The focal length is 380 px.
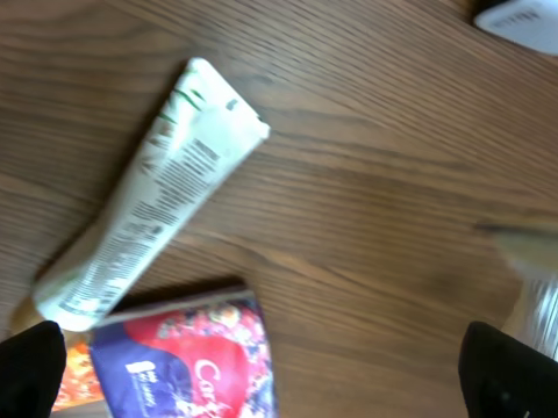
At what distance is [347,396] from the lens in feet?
1.24

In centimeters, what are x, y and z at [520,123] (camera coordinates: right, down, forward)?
(19.7, -7.0, 32.0)

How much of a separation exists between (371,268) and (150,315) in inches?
7.34

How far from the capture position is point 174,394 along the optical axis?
10.02 inches

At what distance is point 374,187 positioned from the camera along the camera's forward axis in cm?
30.7

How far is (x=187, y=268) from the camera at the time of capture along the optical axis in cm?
29.0

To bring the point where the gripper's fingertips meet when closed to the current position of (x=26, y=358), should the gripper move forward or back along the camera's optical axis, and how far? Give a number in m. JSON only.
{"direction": "back", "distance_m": 0.018}

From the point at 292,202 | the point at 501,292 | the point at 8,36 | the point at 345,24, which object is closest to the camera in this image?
the point at 8,36

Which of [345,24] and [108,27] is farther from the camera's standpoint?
[345,24]

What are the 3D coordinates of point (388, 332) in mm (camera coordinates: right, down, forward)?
(103, 117, 362)

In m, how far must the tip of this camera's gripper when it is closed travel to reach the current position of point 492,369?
0.05

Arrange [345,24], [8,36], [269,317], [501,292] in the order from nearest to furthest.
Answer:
[8,36] < [345,24] < [269,317] < [501,292]

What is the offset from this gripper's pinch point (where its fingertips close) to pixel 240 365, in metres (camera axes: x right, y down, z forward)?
(-0.020, 0.075, 0.167)

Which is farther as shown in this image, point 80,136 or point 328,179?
point 328,179

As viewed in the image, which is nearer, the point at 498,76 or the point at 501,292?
the point at 498,76

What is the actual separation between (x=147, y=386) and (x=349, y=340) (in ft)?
0.61

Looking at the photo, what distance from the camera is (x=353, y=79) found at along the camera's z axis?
0.27 m

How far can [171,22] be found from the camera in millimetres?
234

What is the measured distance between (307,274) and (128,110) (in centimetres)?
18.8

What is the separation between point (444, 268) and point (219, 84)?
0.850ft

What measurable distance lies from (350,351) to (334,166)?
18.1cm

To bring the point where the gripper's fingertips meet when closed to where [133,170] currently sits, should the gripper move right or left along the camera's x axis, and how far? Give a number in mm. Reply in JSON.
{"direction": "left", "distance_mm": 80}

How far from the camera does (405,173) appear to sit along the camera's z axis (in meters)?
0.31

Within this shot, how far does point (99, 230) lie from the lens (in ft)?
0.75

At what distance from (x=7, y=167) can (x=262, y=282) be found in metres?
0.20

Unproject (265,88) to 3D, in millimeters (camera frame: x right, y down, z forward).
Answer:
(-10, -83, 261)

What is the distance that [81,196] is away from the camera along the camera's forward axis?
0.25 metres
